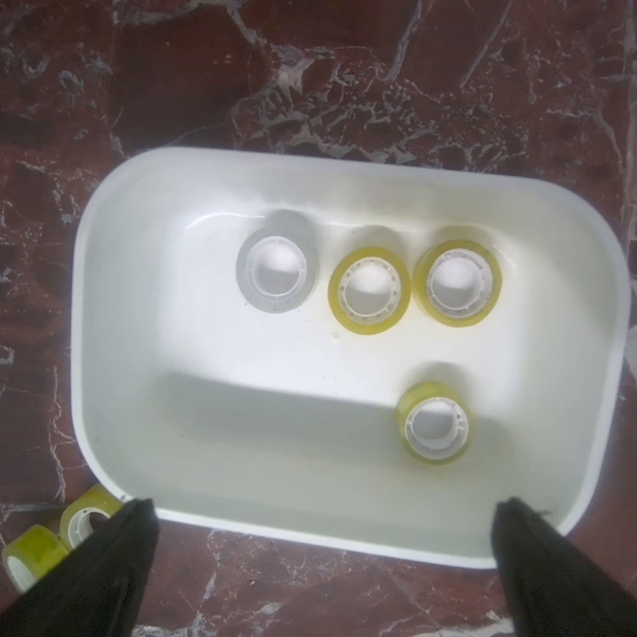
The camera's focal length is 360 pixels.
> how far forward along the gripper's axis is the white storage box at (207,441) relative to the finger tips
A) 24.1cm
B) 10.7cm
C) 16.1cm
B)
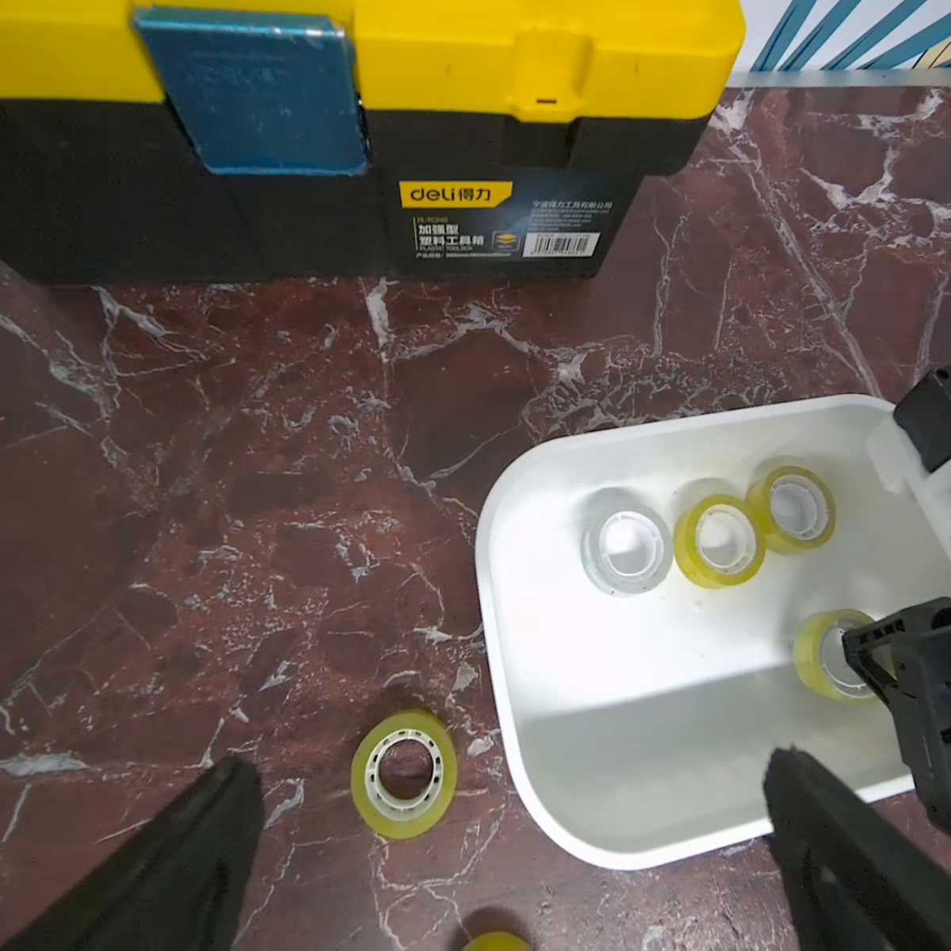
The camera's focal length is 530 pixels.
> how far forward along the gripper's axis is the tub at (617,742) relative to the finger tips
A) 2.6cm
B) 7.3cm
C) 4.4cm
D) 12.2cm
D)
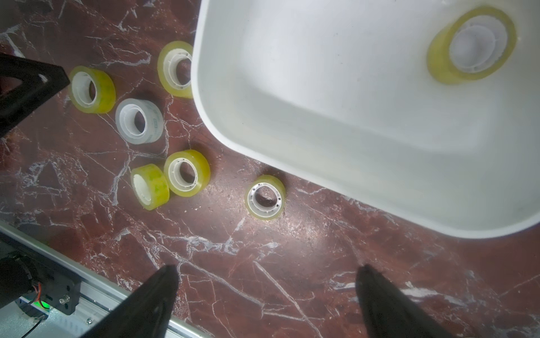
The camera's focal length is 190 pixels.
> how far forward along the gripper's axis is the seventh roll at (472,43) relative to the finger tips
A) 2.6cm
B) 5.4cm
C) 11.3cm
C)
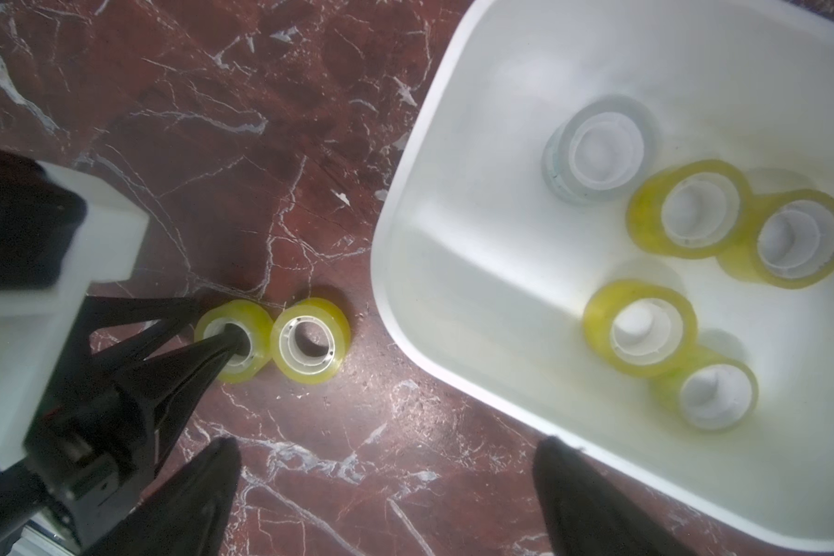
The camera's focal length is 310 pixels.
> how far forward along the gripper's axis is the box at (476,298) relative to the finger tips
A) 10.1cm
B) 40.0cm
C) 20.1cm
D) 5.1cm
A)
